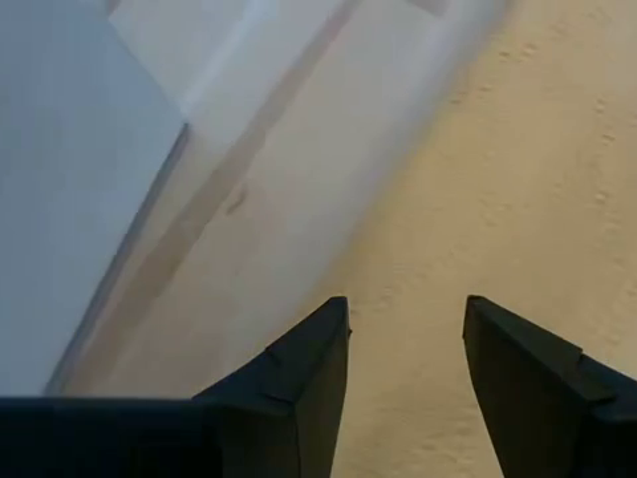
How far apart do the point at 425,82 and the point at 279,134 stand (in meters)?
0.082

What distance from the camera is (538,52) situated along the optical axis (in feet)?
0.737

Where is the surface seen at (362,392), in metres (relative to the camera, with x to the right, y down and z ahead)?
(0.021, 0.070, 0.195)

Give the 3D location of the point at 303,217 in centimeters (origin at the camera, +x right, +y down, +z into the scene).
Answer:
(-0.7, -1.1, 21.3)

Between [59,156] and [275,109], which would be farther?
[275,109]

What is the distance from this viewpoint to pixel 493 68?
224 millimetres

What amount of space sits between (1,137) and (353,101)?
149 mm

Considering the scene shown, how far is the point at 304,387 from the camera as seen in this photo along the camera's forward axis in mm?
63

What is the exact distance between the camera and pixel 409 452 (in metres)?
0.189

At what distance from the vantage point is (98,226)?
0.656 feet

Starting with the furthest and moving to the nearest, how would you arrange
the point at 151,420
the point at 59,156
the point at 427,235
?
the point at 427,235
the point at 59,156
the point at 151,420

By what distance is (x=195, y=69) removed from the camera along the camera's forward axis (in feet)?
0.767

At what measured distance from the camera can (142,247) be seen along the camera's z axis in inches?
8.46

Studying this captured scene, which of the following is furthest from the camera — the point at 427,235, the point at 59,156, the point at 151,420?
the point at 427,235

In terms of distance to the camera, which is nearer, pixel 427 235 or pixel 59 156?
pixel 59 156

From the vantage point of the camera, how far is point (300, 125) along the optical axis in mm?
224

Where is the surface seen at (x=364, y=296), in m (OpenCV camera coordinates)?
(0.022, 0.027, 0.204)

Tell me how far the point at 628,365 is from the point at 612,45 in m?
0.171

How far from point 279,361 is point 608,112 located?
233 mm

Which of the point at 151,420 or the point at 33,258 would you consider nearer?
the point at 151,420

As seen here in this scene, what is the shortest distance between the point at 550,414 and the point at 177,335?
0.578 ft

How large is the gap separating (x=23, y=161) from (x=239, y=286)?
97mm

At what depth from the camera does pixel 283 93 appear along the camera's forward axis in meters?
0.228
